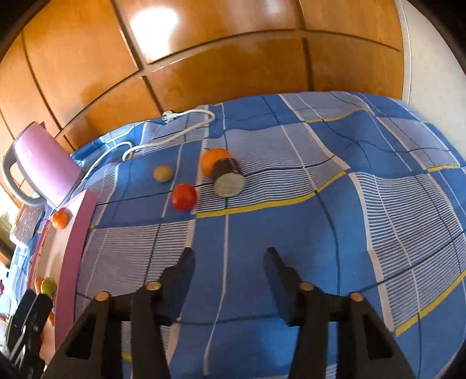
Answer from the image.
(1) Panning which way, left or right, would carry the small brown fruit near (163,173) out of view before it ever reaches the centre?
Solution: right
(2) After a quarter turn to the left, which edge would the small brown fruit near (163,173) be closer to, the bottom or top?
Solution: bottom
